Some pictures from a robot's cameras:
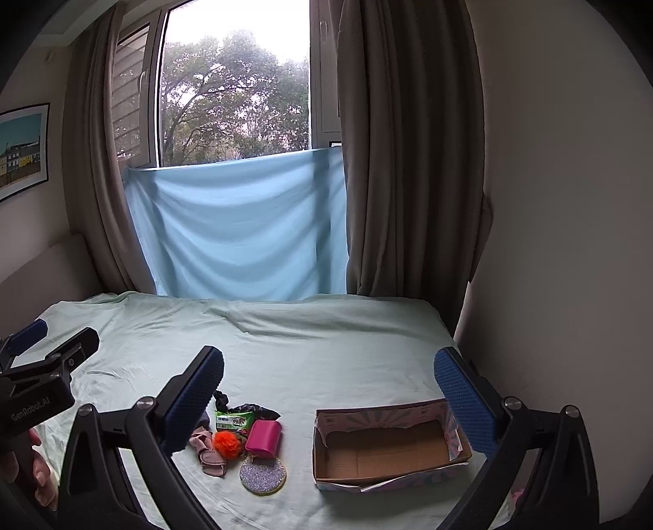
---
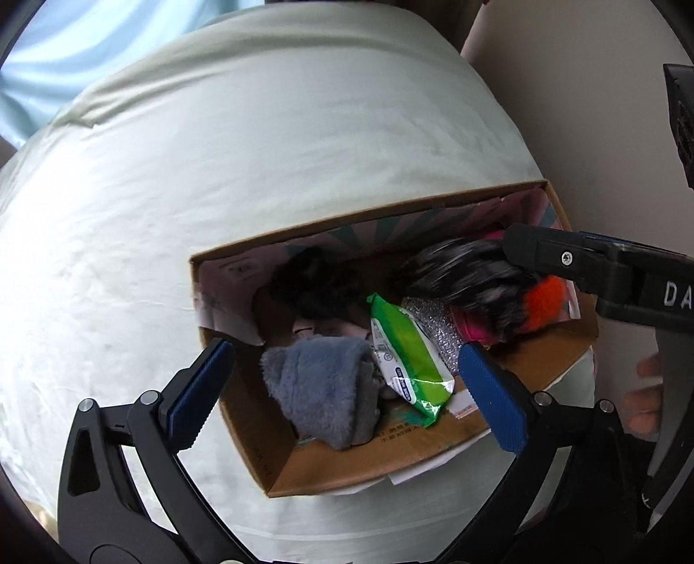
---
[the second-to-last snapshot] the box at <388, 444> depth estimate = 44.0 centimetres
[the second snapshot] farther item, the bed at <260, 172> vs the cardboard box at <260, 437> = the bed
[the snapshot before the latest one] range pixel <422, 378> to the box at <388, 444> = 22.1 centimetres
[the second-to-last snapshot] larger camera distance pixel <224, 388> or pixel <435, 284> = pixel <435, 284>
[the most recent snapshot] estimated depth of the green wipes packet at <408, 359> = 17.4 centimetres
